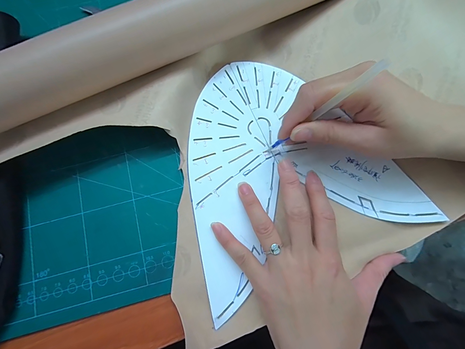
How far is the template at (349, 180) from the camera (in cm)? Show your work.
Edges: (214, 326), (447, 216)
Actual size ≈ 25.9 cm
Size in pixels = sqrt((447 - 214)^2 + (326 - 216)^2) = 258 px
Focal length ≈ 240 px
Depth = focal length * actual size / size in pixels = 240 * 25.9 / 258 = 24.1 cm
